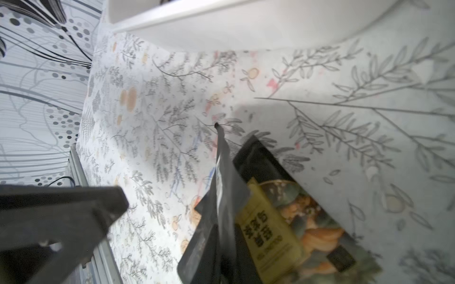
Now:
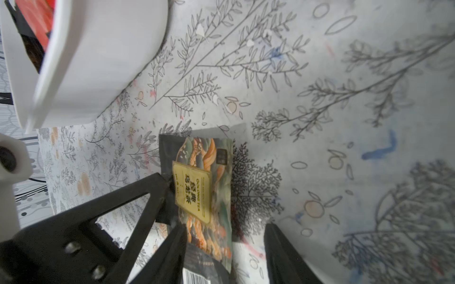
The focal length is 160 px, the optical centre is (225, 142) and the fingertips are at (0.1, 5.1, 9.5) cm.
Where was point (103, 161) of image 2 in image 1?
[162, 98]
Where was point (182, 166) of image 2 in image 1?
[265, 199]
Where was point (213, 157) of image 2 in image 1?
[325, 246]
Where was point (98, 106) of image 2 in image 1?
[195, 48]
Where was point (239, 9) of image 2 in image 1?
out of view
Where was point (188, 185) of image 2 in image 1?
[259, 222]
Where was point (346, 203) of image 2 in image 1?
out of view
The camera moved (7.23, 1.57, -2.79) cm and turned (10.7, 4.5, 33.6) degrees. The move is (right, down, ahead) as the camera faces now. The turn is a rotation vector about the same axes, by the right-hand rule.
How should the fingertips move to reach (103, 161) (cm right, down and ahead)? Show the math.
Same point in image 1: (162, 98)
Lens distortion: small
Corrected for the turn = (162, 98) rotated by (-10.7, -4.5, -33.6) degrees = (143, 173)
Disparity in x = 143 - 103 = 40 px
Pixels from centre = 143 - 225 = -82 px
Depth = (focal length × move right - pixels from centre × move ahead) / disparity = (160 × 7.23 - (-82) × (-2.79)) / 40 = (1156.8 - 228.78) / 40 = 928.02 / 40 = 23.2 cm
Right of the camera = (x - centre x) × depth / focal length = (103 - 225) × 23.2 / 160 = -17.7 cm
Down from the camera = (y - centre y) × depth / focal length = (161 - 142) × 23.2 / 160 = 2.8 cm
Offset = (right, down, depth) - fingertips = (-17.7, 2.8, 23.2) - (0.1, 5.1, 9.5) = (-17.8, -2.3, 13.7) cm
Between the fingers? no
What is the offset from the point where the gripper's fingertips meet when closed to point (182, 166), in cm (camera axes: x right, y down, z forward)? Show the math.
Same point in image 1: (265, 199)
Lens distortion: small
Corrected for the turn = (265, 199) rotated by (-10.7, -4.5, -33.6) degrees = (289, 201)
Disparity in x = 289 - 182 = 107 px
Pixels from centre = 289 - 225 = 64 px
Depth = (focal length × move right - pixels from centre × move ahead) / disparity = (160 × 7.23 - 64 × (-2.79)) / 107 = (1156.8 - (-178.56)) / 107 = 1335.36 / 107 = 12.5 cm
Right of the camera = (x - centre x) × depth / focal length = (182 - 225) × 12.5 / 160 = -3.4 cm
Down from the camera = (y - centre y) × depth / focal length = (166 - 142) × 12.5 / 160 = 1.9 cm
Offset = (right, down, depth) - fingertips = (-3.4, 1.9, 12.5) - (0.1, 5.1, 9.5) = (-3.5, -3.2, 3.0) cm
Between the fingers? no
